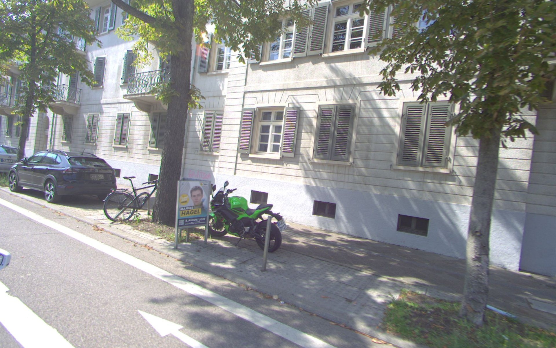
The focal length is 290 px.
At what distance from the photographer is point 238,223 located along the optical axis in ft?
19.4

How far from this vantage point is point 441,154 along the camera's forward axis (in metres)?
7.41

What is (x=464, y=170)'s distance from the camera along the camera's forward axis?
7.13m

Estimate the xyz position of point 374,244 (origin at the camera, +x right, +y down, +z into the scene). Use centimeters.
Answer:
(257, 161, 768)

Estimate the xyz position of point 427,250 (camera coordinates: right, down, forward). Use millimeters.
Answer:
(3838, 1702, 7405)

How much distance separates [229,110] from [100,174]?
197 inches

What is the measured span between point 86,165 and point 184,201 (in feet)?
17.9

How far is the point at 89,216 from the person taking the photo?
288 inches

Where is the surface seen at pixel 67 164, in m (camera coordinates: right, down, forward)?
(-6.16, -0.47, 8.31)

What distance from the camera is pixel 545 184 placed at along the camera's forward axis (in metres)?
6.51

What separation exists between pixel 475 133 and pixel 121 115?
16.8 metres

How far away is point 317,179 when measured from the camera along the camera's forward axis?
363 inches

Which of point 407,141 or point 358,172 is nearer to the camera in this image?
point 407,141

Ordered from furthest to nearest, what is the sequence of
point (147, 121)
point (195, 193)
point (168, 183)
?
point (147, 121) → point (168, 183) → point (195, 193)

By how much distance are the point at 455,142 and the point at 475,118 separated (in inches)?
172

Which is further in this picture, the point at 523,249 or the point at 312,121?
the point at 312,121

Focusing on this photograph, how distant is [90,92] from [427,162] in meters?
19.5

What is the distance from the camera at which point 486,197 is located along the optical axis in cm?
351

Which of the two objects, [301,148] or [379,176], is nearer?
[379,176]

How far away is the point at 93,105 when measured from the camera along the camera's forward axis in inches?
692

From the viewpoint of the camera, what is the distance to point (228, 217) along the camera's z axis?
5942 millimetres

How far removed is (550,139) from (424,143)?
8.38ft

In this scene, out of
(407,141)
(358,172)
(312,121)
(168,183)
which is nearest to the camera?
(168,183)
